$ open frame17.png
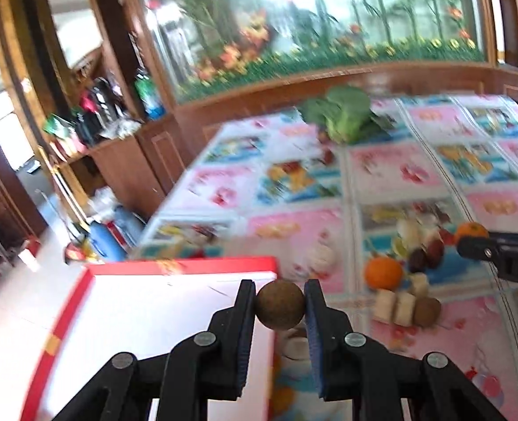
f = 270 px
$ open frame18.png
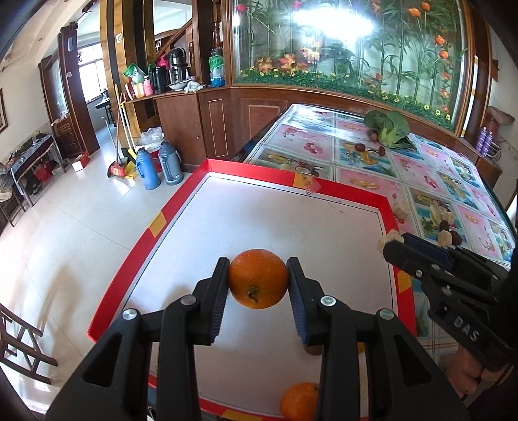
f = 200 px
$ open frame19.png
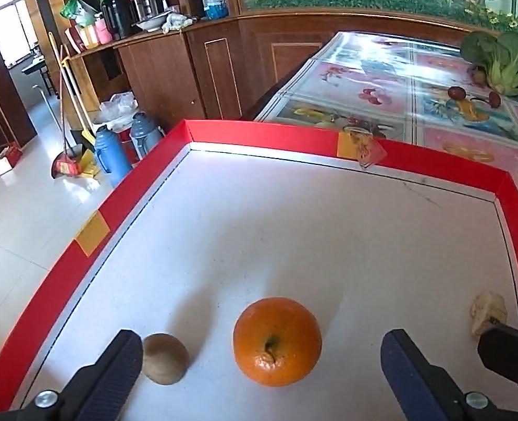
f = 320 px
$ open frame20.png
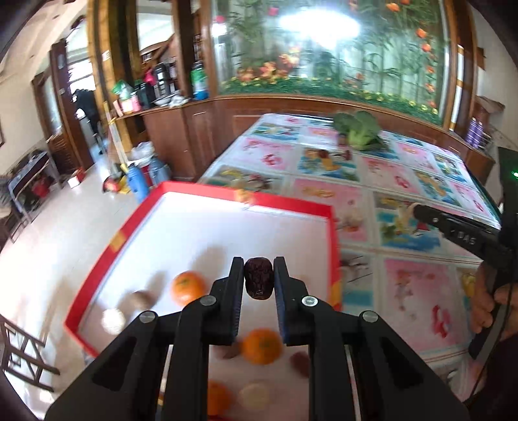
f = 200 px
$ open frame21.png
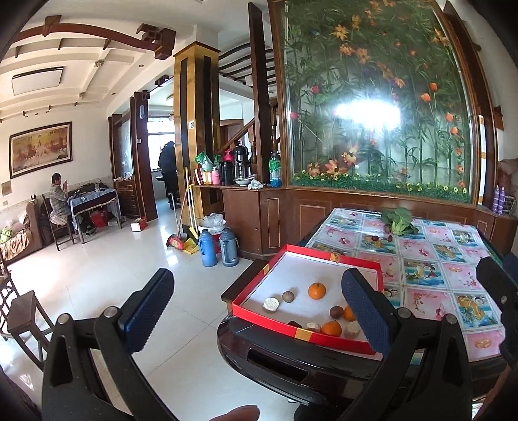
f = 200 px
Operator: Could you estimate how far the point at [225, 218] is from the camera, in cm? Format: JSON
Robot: {"answer_cm": 195.2}
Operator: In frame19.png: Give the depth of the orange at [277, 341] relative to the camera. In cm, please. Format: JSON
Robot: {"answer_cm": 10.7}
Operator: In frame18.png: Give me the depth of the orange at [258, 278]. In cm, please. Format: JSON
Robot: {"answer_cm": 9.7}
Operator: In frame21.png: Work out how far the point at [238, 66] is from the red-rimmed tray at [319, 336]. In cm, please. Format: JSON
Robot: {"answer_cm": 421.2}
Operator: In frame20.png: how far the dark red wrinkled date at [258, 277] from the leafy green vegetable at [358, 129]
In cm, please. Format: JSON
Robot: {"answer_cm": 45.5}
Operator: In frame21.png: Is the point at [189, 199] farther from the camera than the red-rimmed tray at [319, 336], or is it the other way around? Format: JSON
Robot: {"answer": "point at [189, 199]"}
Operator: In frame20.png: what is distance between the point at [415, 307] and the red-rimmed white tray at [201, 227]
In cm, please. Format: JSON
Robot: {"answer_cm": 28.8}
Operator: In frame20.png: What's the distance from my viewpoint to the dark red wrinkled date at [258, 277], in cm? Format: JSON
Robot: {"answer_cm": 10.7}
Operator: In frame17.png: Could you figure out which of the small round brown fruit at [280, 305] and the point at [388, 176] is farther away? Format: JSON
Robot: {"answer": "point at [388, 176]"}
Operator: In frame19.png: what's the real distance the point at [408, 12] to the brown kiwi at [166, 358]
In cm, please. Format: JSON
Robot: {"answer_cm": 137.3}
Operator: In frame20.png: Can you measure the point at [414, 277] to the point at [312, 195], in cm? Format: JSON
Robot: {"answer_cm": 20.3}
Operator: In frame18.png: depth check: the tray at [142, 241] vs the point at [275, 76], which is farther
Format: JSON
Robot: {"answer": "point at [275, 76]"}
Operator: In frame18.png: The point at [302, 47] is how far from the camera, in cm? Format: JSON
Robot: {"answer_cm": 91.4}
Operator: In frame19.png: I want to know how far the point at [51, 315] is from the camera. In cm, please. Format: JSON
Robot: {"answer_cm": 14.1}
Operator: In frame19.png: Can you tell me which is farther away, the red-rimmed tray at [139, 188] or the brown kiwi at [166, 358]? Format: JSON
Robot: {"answer": "red-rimmed tray"}
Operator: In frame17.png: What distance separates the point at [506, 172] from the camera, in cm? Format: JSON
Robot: {"answer_cm": 27.1}
